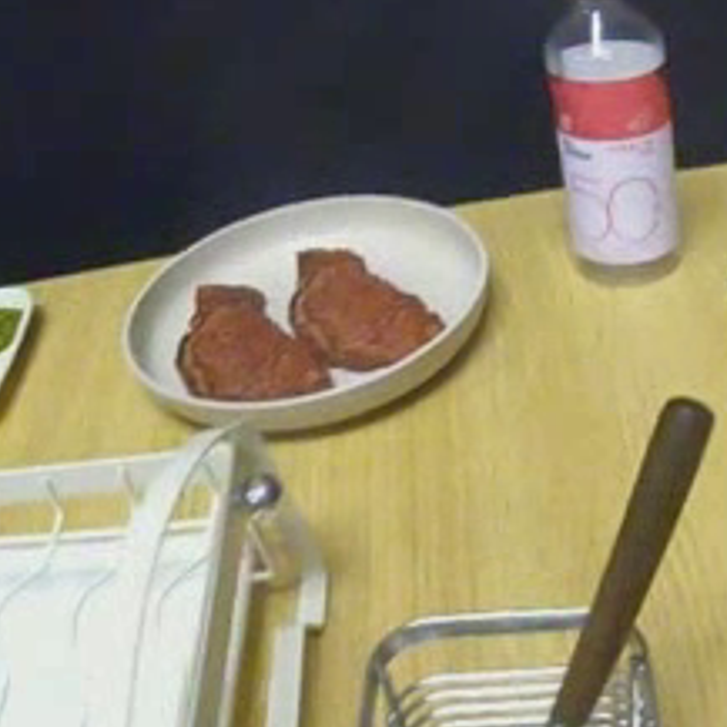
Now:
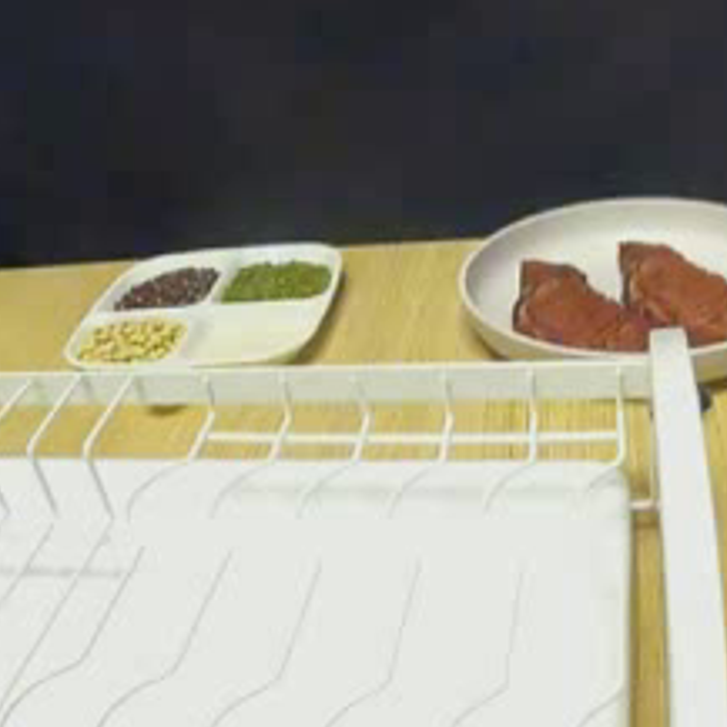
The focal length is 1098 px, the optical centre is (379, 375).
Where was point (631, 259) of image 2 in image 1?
[307, 271]
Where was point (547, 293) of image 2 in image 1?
[216, 323]
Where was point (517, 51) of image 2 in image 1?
[187, 55]
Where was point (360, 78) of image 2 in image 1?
[40, 102]
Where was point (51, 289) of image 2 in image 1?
out of view
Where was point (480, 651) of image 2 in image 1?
out of view
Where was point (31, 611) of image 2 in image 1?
out of view
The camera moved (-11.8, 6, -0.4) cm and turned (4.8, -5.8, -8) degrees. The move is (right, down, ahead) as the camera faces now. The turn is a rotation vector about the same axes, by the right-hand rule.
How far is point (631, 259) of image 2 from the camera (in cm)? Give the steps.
Same point in image 1: (307, 271)
Lens distortion: too large to triangulate
Depth ~ 61.5 cm
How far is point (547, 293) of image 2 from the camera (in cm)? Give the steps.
Same point in image 1: (216, 323)
Lens distortion: too large to triangulate
Depth ~ 59.2 cm
